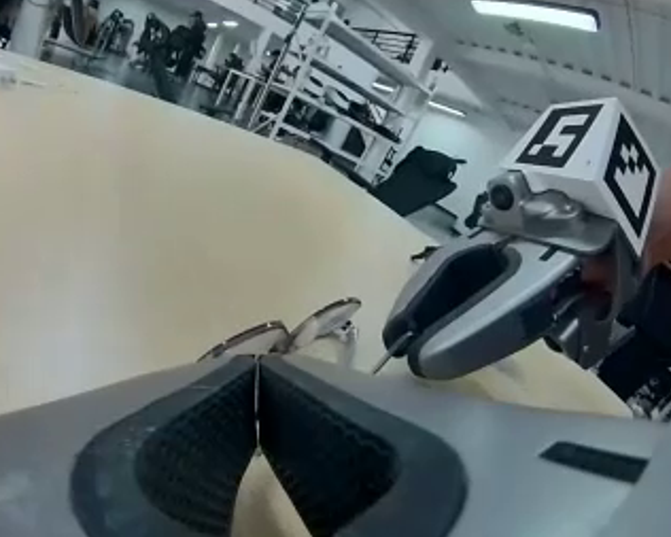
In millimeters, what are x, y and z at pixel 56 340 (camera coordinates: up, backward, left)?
(-38, -108, 116)

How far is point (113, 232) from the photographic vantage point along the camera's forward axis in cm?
18.4

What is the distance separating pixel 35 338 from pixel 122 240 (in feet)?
0.326

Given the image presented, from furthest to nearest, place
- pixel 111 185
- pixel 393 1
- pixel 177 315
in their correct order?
pixel 393 1
pixel 111 185
pixel 177 315

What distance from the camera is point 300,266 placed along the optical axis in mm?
308

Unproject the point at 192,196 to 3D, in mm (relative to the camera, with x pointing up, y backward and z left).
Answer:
(72, -301, 145)

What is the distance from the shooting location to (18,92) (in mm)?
246

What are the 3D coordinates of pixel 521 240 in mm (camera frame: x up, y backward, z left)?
(14, -203, -119)

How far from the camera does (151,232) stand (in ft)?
0.698

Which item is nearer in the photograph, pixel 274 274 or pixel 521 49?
pixel 274 274

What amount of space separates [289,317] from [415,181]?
1714mm

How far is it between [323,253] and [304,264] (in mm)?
55

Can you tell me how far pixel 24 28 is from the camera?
1152 mm

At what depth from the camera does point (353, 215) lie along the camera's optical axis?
596mm

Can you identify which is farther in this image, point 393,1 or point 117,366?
point 393,1

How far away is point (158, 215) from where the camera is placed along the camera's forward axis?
9.29 inches

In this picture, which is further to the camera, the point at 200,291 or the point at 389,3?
the point at 389,3

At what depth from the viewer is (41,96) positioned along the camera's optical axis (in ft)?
0.914

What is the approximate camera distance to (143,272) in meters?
0.176

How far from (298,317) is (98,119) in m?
0.381

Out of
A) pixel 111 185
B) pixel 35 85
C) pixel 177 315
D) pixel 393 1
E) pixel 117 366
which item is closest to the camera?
pixel 117 366

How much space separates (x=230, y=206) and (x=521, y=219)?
26.9cm

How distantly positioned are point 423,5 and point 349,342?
4910 mm
